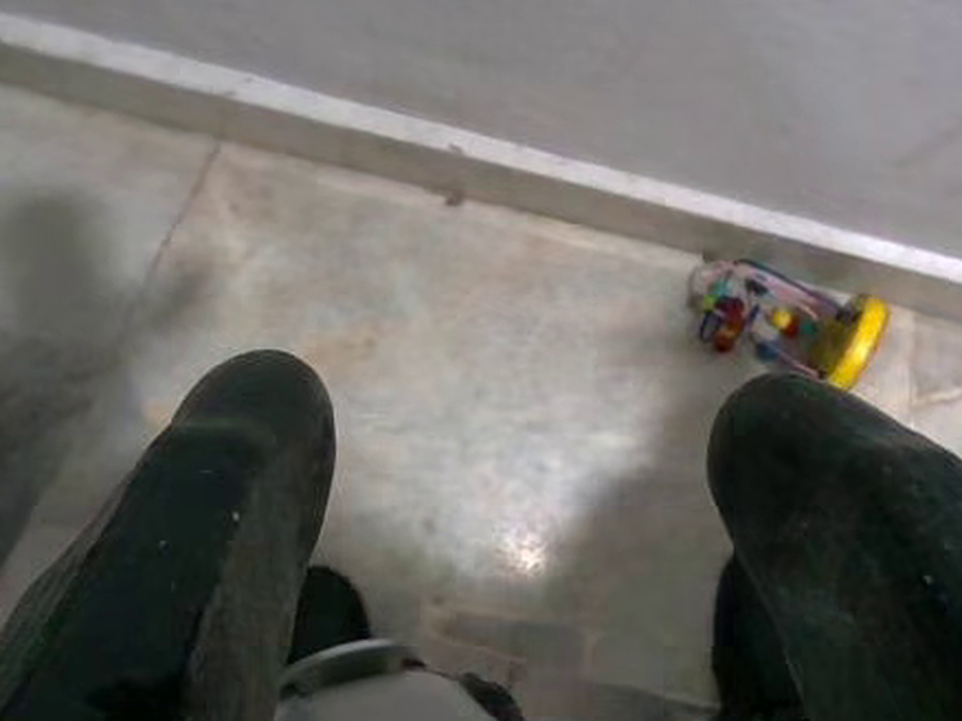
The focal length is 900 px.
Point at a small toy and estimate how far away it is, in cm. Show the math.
Location: (800, 330)
Edges: (692, 293), (875, 347)
Span in the image = √((875 - 692)² + (347 - 293)²) = 191 px
Actual span ≈ 13.4 cm
Depth = focal length × actual span / span in the image = 900 × 13.4 / 191 = 63.1 cm
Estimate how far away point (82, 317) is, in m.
0.63
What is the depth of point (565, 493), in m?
0.65
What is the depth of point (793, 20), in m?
0.38
